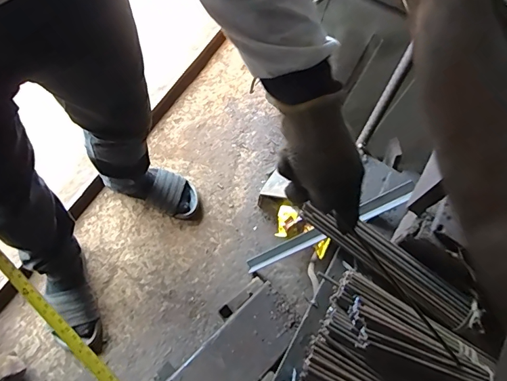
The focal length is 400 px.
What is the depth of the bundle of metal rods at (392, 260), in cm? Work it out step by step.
Opposite edges: (307, 202), (480, 325)
Real span ≈ 30.4 cm
Span in the image = √((480 - 307)² + (325 - 202)²) = 212 px
Distance from the camera = focal length × real span / span in the image = 400 × 30.4 / 212 = 57.4 cm
